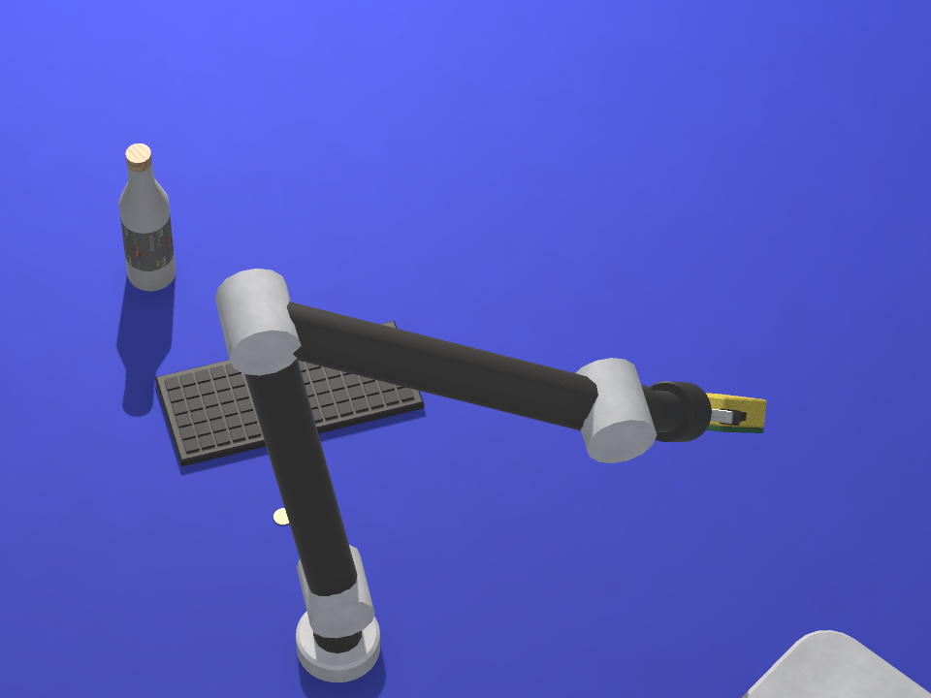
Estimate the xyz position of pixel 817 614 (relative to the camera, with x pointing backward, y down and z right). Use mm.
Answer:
(-4170, 307, 407)

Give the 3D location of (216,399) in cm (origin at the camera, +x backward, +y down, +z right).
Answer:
(-432.9, 6.1, -29.9)

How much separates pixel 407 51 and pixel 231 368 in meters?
0.56

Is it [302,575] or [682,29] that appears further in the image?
[682,29]

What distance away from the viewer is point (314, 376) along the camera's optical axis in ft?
14.27

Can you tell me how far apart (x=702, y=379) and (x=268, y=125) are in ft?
2.21

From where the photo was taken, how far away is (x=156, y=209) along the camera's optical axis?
433.5cm

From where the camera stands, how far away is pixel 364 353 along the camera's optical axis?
3602mm

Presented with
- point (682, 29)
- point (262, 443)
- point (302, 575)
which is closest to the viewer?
point (302, 575)

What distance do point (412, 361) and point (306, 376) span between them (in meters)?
0.76

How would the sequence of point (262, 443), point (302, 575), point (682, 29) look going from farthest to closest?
point (682, 29) → point (262, 443) → point (302, 575)

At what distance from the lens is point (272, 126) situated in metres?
4.61

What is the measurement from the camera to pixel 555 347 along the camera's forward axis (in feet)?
14.43

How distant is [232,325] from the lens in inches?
141.11

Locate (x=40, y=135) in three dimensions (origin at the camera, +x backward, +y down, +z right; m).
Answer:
(-4.597, -0.273, -0.543)

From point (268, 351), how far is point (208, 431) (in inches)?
28.57

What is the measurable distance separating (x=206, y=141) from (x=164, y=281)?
0.784 ft

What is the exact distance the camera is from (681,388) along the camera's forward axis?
149.35 inches

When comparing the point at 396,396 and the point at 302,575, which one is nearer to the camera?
the point at 302,575

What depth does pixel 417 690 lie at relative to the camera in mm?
4108

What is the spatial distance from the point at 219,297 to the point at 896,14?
1427mm

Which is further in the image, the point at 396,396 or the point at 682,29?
the point at 682,29

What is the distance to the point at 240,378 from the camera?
434.8 centimetres
